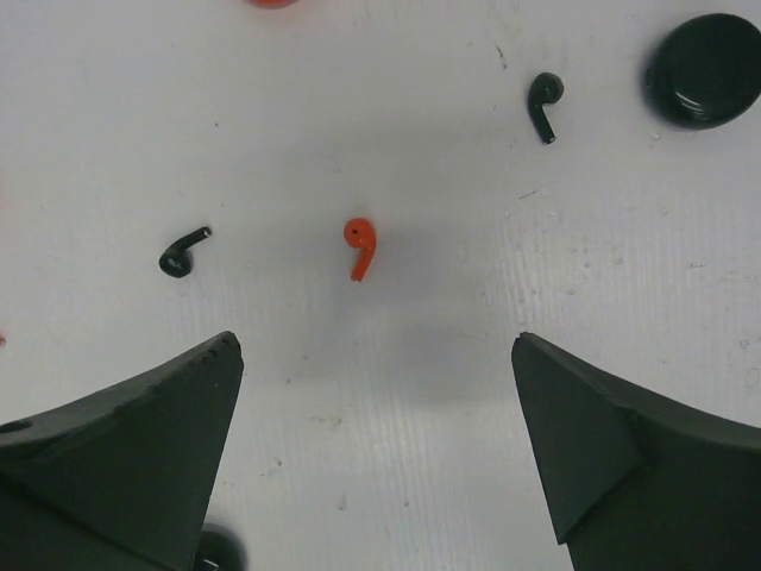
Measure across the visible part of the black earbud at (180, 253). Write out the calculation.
Real size: about 2.6 cm
Edges: (169, 275), (192, 232)
Size in pixels = sqrt((192 - 169)^2 + (275 - 232)^2) = 49 px
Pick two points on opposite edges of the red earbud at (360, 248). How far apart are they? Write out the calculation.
Real size: about 3.2 cm
Edges: (360, 218), (360, 281)
Size in pixels = 281 - 218 = 63 px
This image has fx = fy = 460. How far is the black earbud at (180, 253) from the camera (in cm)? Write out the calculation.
Depth = focal length * real size / size in pixels = 460 * 2.6 / 49 = 24.4 cm
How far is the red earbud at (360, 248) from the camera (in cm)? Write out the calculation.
Depth = focal length * real size / size in pixels = 460 * 3.2 / 63 = 23.4 cm
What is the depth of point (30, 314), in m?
0.263
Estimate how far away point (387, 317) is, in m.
0.246
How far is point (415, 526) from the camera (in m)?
0.256
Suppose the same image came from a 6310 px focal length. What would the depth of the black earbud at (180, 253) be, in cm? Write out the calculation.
Depth = focal length * real size / size in pixels = 6310 * 2.6 / 49 = 334.8 cm
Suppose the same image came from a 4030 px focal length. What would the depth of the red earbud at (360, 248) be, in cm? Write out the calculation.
Depth = focal length * real size / size in pixels = 4030 * 3.2 / 63 = 204.7 cm
